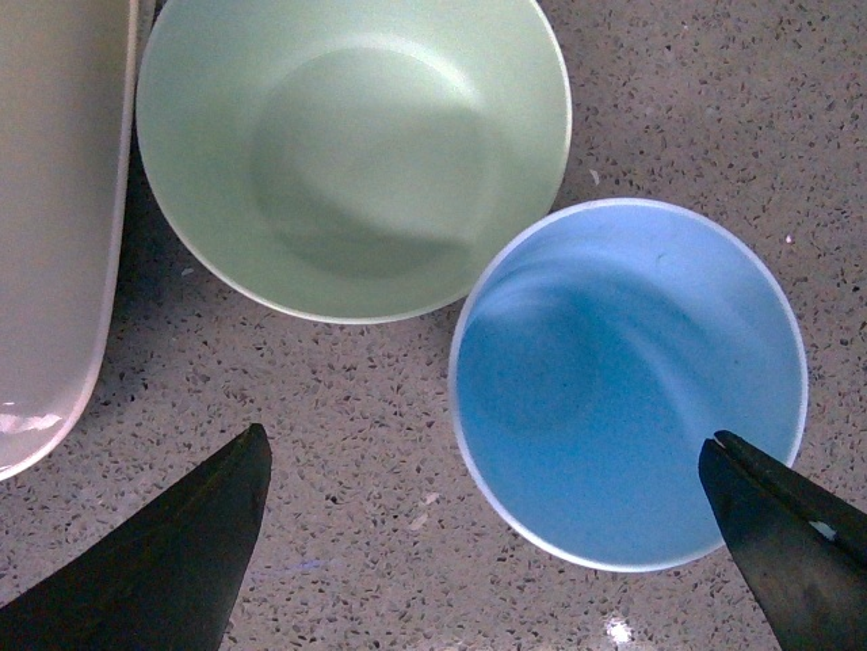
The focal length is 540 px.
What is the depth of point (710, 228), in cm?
11.6
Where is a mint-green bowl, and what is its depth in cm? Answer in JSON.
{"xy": [347, 152], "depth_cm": 18.9}
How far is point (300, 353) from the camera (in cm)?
18.8
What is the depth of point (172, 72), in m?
0.15
